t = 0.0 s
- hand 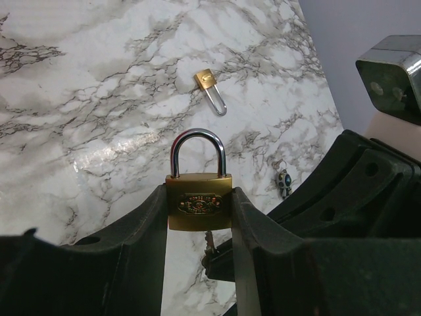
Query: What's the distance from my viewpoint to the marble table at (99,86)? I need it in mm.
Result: 301 mm
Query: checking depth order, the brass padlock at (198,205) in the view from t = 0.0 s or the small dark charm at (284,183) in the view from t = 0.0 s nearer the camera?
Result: the brass padlock
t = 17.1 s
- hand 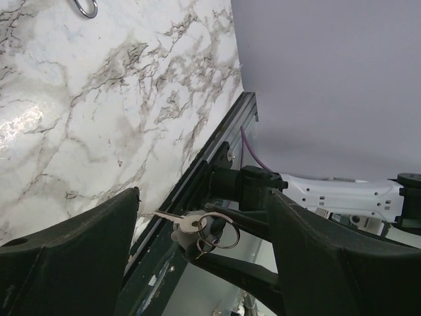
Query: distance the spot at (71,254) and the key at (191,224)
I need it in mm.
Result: 72 mm
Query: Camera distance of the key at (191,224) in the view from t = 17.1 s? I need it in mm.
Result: 143 mm
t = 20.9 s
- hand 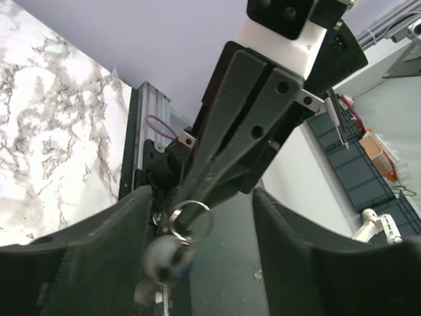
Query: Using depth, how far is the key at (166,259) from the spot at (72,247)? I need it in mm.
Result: 90 mm
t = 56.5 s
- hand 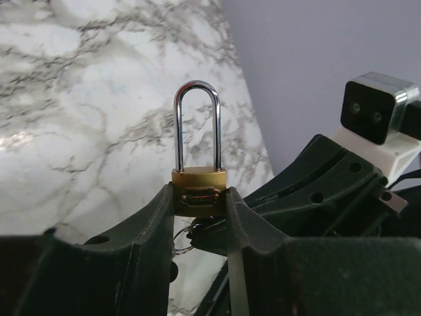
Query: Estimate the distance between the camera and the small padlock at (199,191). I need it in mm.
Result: 137 mm
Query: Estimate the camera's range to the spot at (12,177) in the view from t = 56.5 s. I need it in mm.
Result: 158 mm
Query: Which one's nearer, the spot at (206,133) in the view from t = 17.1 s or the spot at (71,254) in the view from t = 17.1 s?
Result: the spot at (71,254) in the view from t = 17.1 s
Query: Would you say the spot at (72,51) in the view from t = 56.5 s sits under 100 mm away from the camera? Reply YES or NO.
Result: NO
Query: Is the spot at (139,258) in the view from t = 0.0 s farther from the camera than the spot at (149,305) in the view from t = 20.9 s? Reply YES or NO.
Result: NO
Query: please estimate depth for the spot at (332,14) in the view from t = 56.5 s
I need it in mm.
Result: 509 mm
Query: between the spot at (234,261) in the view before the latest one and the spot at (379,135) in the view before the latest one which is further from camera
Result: the spot at (379,135) in the view before the latest one
